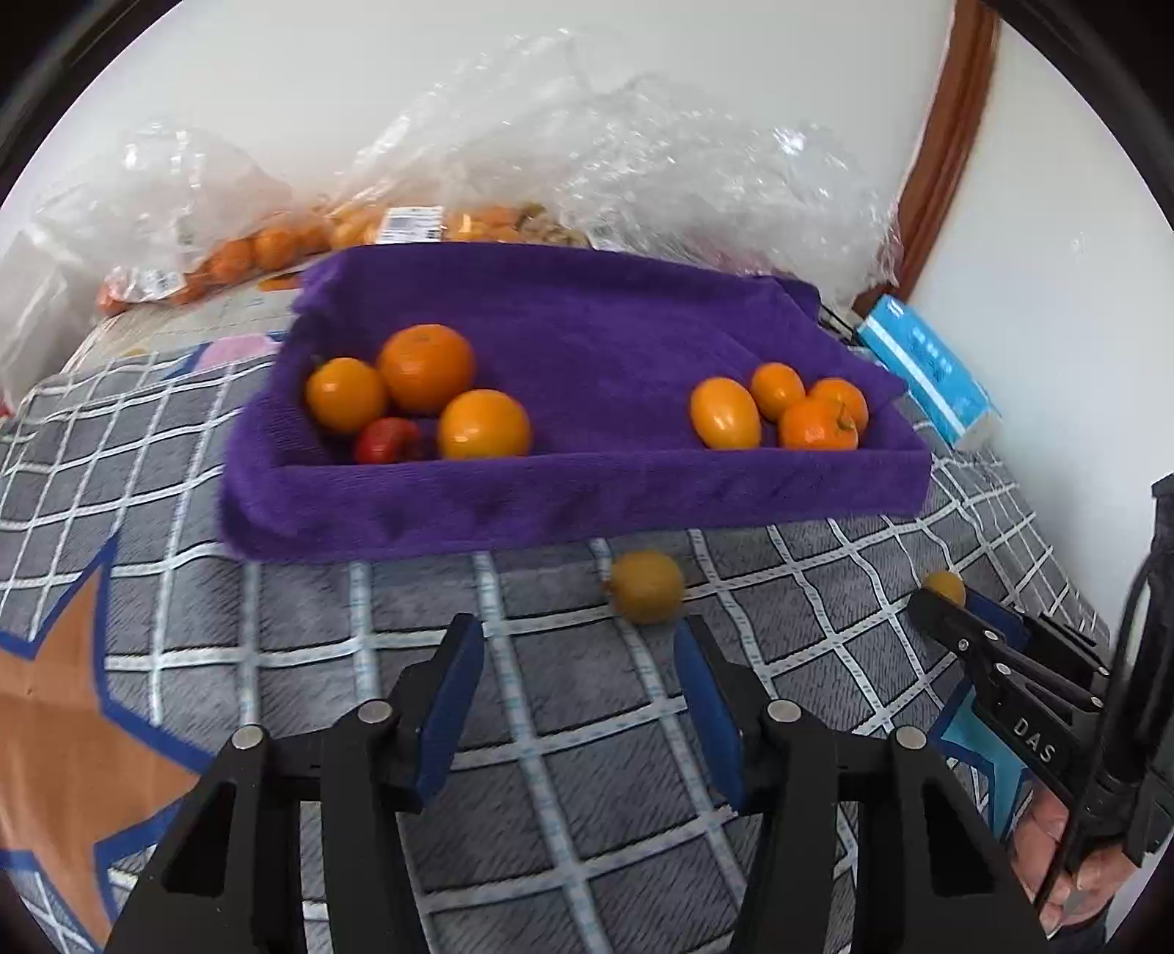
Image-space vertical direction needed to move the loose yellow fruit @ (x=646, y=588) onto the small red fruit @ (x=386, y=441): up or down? up
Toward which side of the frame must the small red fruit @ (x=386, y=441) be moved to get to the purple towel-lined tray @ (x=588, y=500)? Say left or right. right
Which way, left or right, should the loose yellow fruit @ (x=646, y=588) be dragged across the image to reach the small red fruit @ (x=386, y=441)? left
